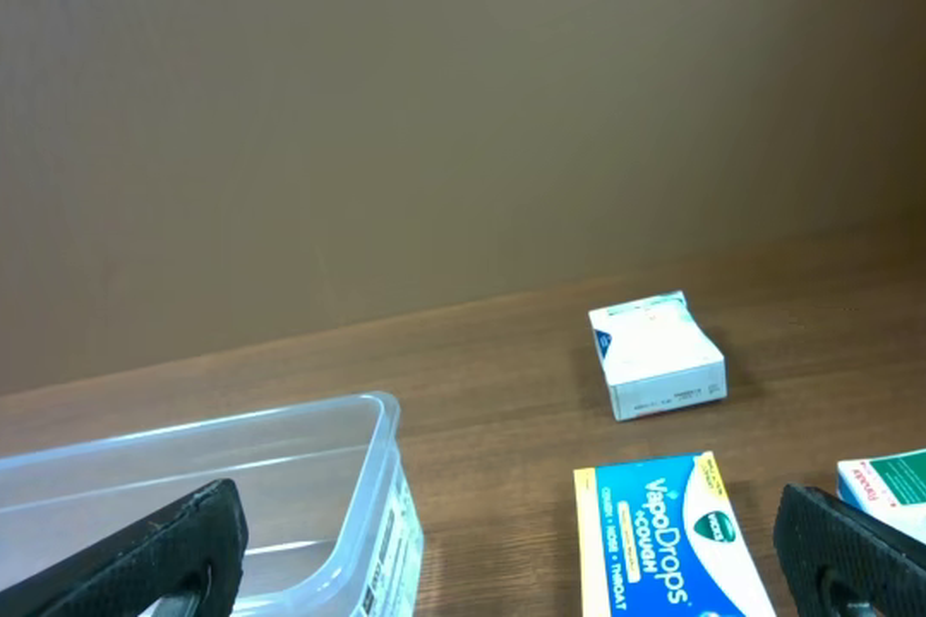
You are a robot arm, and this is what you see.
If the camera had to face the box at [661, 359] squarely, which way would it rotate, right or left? right
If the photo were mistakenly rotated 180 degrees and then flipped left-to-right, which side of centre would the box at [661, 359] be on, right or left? right
